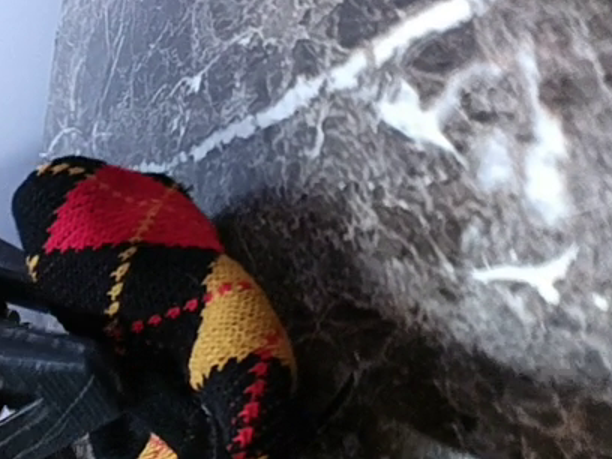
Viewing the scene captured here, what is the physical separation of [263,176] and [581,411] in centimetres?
9.2

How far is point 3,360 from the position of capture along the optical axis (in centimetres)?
7.9

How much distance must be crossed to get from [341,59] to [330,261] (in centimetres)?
4.3

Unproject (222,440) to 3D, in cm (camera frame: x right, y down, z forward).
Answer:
(-1.2, 3.2, 7.3)

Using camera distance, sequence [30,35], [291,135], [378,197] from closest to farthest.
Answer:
1. [378,197]
2. [291,135]
3. [30,35]

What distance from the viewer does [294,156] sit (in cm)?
11.9

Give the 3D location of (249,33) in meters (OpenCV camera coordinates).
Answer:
(-0.015, -0.055, 0.137)

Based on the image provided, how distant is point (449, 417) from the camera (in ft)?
0.264

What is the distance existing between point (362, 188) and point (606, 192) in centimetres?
4.9

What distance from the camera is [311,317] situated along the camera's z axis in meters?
0.112

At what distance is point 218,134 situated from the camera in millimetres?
150

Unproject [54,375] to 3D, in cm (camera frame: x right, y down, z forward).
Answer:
(-4.4, 2.7, 8.1)

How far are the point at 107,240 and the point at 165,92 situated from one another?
110 mm

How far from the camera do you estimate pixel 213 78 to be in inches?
6.05

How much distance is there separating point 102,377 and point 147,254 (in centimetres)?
2.5

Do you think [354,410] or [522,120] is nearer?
[522,120]

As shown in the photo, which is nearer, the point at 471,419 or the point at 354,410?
the point at 471,419

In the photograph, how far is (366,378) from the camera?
96mm

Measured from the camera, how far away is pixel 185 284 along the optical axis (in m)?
0.092

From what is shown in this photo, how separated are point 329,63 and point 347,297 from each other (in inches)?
1.98

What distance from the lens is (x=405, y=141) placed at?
0.301 feet

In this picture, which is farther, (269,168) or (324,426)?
(269,168)

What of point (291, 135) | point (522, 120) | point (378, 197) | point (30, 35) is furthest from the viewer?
point (30, 35)
